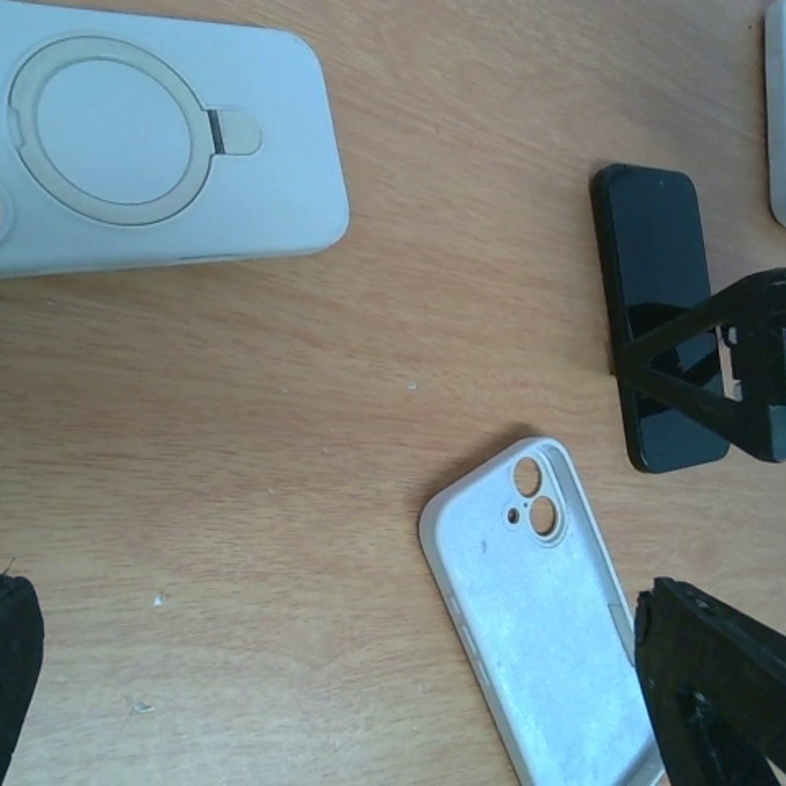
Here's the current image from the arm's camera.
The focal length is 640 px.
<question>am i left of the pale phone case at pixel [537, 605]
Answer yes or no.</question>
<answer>Yes.</answer>
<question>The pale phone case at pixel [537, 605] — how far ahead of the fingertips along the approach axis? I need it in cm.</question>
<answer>About 12.0 centimeters.</answer>
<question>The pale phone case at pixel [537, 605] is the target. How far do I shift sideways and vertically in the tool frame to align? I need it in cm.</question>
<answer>Right 7.8 centimeters; down 11.5 centimeters.</answer>
